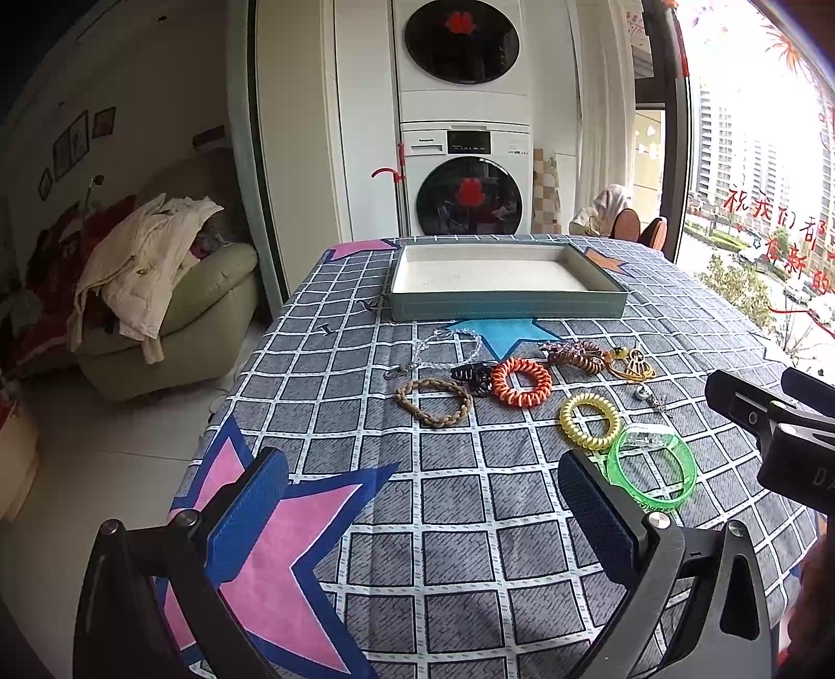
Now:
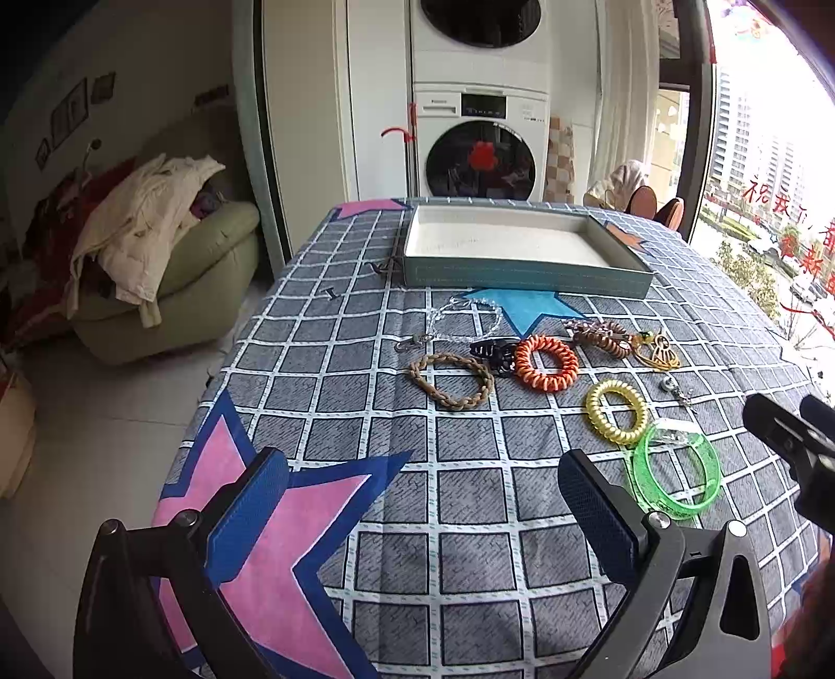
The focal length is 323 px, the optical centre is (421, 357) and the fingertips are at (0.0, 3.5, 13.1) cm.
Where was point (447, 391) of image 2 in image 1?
[430, 411]
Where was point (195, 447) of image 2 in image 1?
[203, 466]
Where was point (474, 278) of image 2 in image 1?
[457, 310]
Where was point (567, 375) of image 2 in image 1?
[540, 391]
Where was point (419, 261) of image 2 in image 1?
[406, 298]
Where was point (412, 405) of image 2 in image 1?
[398, 424]
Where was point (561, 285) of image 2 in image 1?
[539, 312]
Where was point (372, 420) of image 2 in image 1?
[364, 438]
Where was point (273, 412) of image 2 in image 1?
[275, 434]
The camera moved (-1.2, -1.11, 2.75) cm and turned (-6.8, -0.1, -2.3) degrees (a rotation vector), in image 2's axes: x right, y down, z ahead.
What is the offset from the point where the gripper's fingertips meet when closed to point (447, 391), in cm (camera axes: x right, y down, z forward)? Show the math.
In image 1: (430, 411)
Lens distortion: small
Without the rotation = (430, 411) rotated by (6.8, 0.1, 2.3) degrees = (429, 373)
Disparity in x = 429 - 447 = -18 px
Pixels from centre = 429 - 421 = 8 px
Depth = (focal length * move right - pixels from centre * move ahead) / disparity = (323 * (-1.2) - 8 * 2.75) / (-18) = (-387.6 - 22) / (-18) = -409.6 / (-18) = 22.8 cm
Right of the camera = (x - centre x) * depth / focal length = (447 - 421) * 22.8 / 323 = 1.8 cm
Down from the camera = (y - centre y) * depth / focal length = (391 - 357) * 22.8 / 323 = 2.4 cm
From the fingertips = (right, down, depth) - fingertips = (1.8, 2.4, 22.8) - (0.0, 3.5, 13.1) = (1.8, -1.1, 9.7) cm
Would closing now pinch that exact spot? no
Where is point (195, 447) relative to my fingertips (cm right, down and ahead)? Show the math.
In image 1: (203, 466)
Lens distortion: too large to triangulate
Depth by eye ≈ 18.6 cm
Right of the camera ≈ -16.4 cm
Down from the camera ≈ 6.6 cm
From the fingertips = (right, down, depth) - fingertips = (-16.4, 6.6, 18.6) - (0.0, 3.5, 13.1) = (-16.4, 3.1, 5.5) cm
Would closing now pinch that exact spot? no
